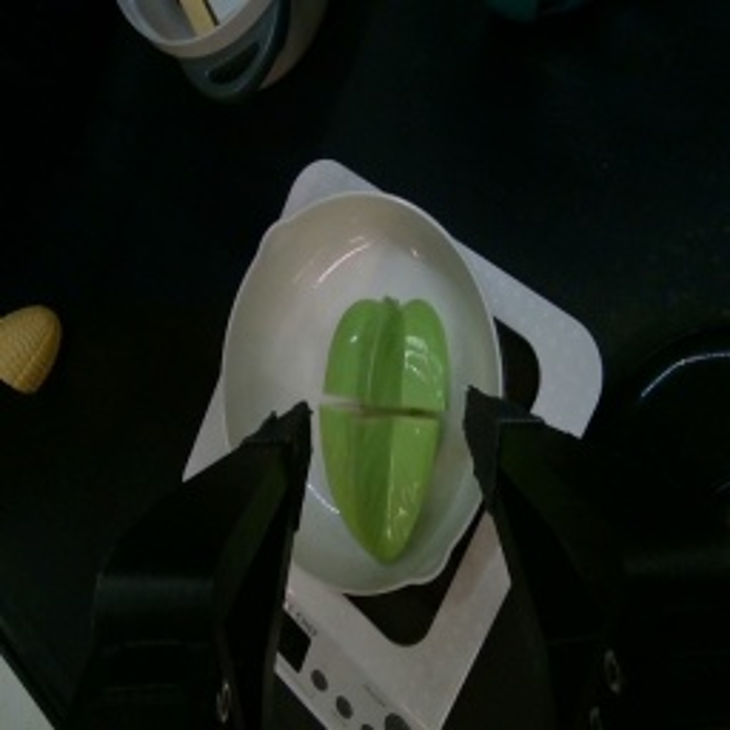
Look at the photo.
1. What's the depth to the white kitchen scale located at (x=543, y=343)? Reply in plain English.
The white kitchen scale located at (x=543, y=343) sits 7.0 in from the camera.
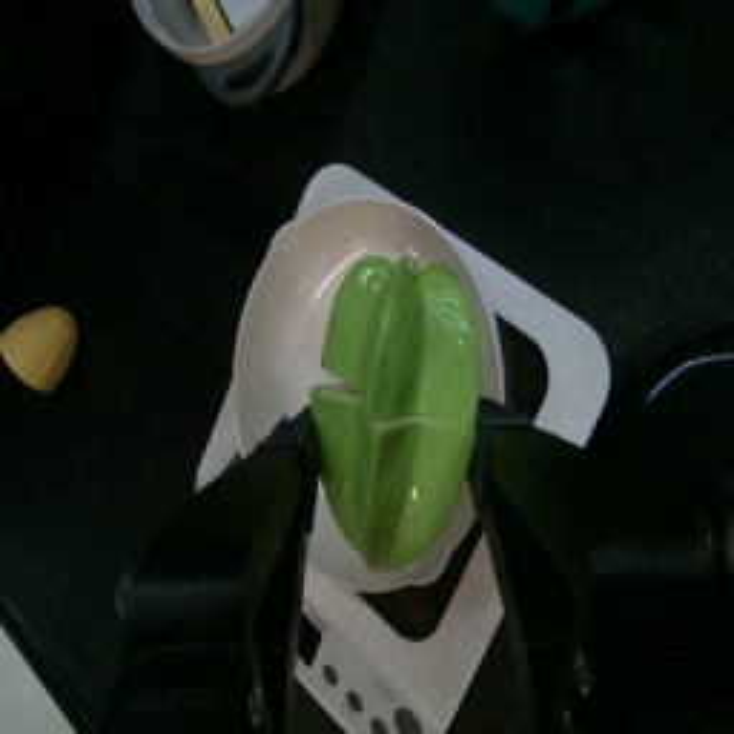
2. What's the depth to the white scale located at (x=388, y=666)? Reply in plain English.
The white scale located at (x=388, y=666) sits 8.0 in from the camera.
